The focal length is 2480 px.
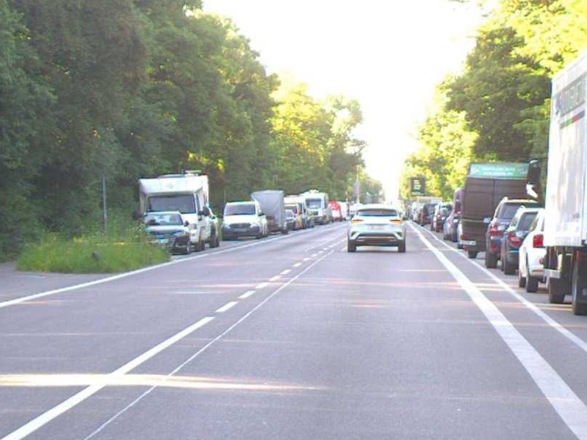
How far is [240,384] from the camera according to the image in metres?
20.4

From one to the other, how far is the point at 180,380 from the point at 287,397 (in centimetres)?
182

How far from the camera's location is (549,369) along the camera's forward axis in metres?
22.8

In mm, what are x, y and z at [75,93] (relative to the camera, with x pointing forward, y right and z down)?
(75232, -6602, -3801)

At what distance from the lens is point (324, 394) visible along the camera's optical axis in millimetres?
19706

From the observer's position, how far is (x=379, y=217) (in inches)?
2998

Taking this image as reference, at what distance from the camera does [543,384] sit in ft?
69.0

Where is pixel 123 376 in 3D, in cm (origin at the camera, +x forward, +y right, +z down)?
(2094, -144, 131)

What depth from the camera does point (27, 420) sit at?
17.2m

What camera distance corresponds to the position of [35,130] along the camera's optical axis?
7589 centimetres

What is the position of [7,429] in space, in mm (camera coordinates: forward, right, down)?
(16643, -1919, 1395)

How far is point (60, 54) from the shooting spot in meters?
77.6

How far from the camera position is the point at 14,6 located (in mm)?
73429
